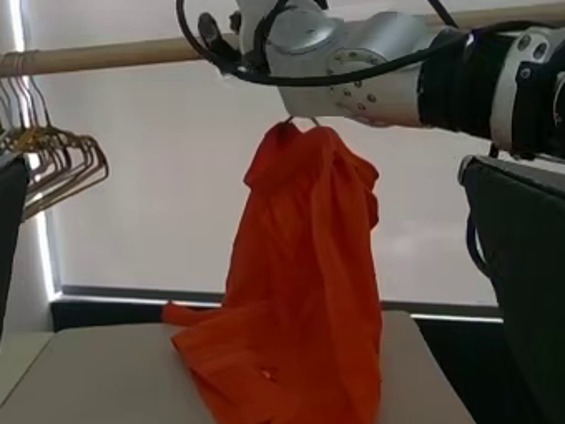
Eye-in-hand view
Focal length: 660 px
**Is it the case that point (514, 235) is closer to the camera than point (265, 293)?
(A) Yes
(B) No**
(A) Yes

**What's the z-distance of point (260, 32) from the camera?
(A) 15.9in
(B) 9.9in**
(A) 15.9in

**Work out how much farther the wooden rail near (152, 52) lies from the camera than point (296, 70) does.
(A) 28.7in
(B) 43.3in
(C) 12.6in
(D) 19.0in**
(C) 12.6in

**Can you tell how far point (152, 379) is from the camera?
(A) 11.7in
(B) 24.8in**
(B) 24.8in

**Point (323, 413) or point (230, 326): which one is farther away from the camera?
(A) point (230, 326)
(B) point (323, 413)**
(A) point (230, 326)

